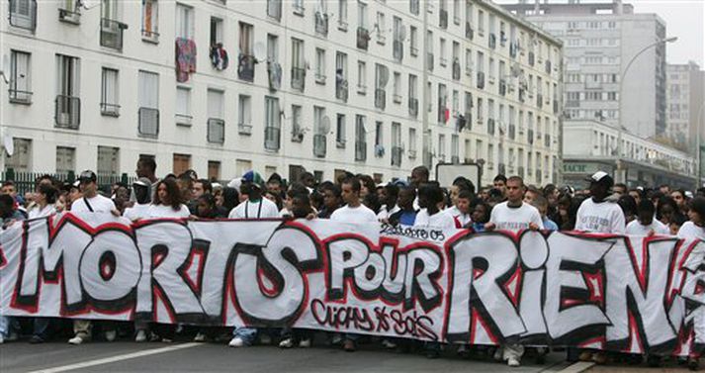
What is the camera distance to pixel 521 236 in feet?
38.8

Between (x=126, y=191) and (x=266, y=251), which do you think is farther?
(x=126, y=191)

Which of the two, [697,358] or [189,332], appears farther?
[189,332]

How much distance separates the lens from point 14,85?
3234cm

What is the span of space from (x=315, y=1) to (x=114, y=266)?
35962 mm

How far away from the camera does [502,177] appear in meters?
16.6

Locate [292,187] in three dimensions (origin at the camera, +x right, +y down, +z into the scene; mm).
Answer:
(-728, 12, 14352)

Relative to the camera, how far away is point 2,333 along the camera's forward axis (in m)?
13.1

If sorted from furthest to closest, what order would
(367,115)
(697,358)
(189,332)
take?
(367,115)
(189,332)
(697,358)

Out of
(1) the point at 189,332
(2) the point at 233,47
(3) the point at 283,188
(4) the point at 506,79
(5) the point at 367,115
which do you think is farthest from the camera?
(4) the point at 506,79

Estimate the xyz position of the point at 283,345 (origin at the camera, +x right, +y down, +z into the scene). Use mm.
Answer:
(-737, 1695, 12656)

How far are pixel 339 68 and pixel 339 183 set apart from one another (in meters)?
37.0

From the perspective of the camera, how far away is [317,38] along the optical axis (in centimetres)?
4838

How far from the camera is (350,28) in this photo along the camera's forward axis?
51.4m

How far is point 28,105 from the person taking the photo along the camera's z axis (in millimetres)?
32781

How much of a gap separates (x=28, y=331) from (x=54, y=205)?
63.6 inches

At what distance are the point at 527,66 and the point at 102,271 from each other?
66792mm

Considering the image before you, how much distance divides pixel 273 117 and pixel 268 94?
0.98 m

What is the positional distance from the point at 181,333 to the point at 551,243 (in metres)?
4.55

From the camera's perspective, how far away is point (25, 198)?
20.4 metres

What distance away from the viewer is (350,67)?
169 feet

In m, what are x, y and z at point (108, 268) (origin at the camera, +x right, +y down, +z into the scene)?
(-2.74, 0.92, 13.34)

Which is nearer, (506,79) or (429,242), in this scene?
(429,242)
